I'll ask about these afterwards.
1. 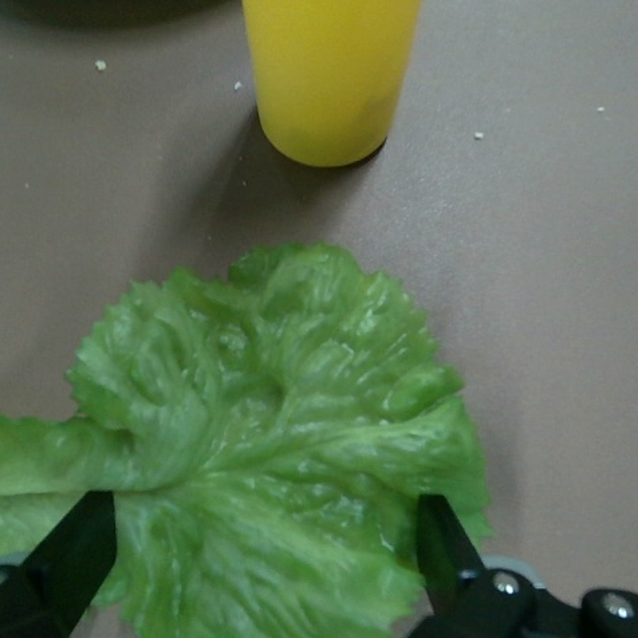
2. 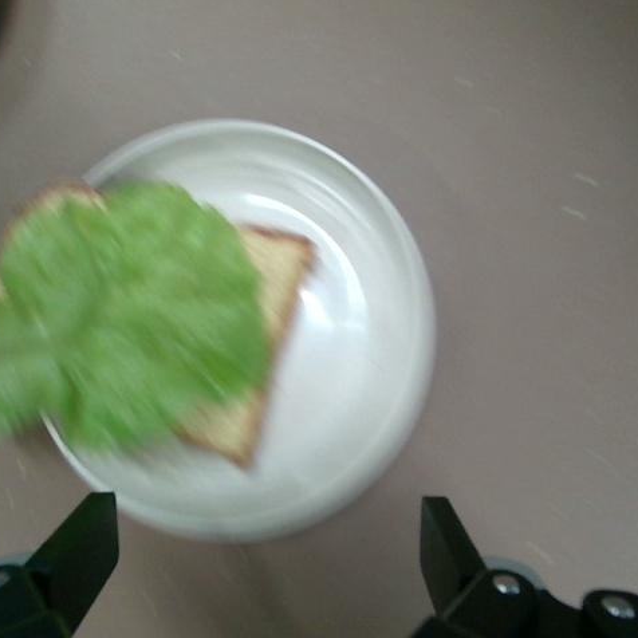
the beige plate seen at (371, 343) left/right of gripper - Right
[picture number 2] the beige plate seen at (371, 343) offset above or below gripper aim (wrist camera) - 1.4 in up
